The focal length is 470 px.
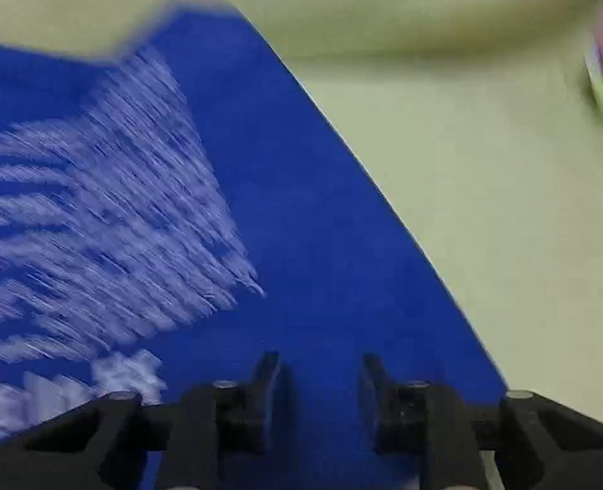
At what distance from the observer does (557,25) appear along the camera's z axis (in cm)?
42.9

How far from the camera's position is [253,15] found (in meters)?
0.430

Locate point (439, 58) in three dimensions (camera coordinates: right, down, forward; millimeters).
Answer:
(145, -198, 467)

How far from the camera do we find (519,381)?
0.763 ft

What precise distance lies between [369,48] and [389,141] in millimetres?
108

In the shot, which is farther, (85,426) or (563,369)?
(563,369)

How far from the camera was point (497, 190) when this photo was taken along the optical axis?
373mm

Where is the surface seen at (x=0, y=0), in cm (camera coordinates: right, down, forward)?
(-33.3, -26.6, 39.7)

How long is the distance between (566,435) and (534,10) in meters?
0.484

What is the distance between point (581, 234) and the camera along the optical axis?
1.090 feet

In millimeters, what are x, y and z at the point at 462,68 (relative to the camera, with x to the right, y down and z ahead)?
(176, -196, 484)

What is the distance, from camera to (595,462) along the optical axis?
0.179 ft

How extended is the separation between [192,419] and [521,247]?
0.300 metres

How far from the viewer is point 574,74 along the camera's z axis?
1.542 ft

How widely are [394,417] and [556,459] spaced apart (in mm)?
35

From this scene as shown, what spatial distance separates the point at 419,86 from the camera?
49.8 centimetres

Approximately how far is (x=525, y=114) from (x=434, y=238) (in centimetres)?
27.9

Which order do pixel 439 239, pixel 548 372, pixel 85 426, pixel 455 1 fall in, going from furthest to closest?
pixel 455 1
pixel 439 239
pixel 548 372
pixel 85 426

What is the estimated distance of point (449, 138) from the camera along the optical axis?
0.442 meters

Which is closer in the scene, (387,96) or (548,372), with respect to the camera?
(548,372)

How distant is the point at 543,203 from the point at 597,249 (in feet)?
0.213

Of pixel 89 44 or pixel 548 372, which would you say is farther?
pixel 89 44

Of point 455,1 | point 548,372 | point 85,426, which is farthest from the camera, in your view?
point 455,1
